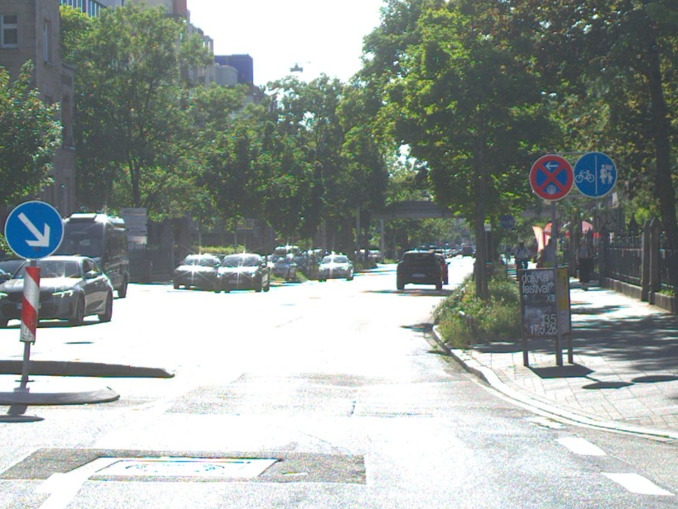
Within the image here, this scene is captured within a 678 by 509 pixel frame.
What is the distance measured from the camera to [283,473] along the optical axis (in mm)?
14198

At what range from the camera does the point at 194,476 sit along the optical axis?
1407 cm

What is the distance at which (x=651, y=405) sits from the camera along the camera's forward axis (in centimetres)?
2060

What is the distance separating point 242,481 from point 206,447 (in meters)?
2.33

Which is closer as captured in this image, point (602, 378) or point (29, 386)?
point (29, 386)

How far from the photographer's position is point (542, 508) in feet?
39.8

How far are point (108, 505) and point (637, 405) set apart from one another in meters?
9.42

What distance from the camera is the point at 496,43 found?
131ft

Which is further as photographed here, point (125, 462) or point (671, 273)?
point (671, 273)

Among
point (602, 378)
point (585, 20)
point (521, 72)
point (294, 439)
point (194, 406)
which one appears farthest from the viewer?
point (585, 20)

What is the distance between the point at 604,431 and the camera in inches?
709

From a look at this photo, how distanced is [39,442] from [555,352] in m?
14.3

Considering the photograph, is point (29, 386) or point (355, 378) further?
point (355, 378)

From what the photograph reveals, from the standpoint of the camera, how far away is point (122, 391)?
20917 millimetres

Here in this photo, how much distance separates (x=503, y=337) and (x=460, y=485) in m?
20.5

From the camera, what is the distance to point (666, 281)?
5021 centimetres

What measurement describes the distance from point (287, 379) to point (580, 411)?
5700 millimetres

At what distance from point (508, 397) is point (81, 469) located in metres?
8.96

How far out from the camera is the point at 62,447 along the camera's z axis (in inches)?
620

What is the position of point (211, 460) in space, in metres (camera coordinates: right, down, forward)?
(-0.92, 1.47, 15.11)

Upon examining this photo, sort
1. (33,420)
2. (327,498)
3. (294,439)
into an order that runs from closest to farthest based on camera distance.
1. (327,498)
2. (294,439)
3. (33,420)

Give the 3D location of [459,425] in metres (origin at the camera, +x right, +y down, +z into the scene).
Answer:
(1.06, 1.50, 18.52)

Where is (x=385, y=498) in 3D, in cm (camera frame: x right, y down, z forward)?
(28, 148, 1277)
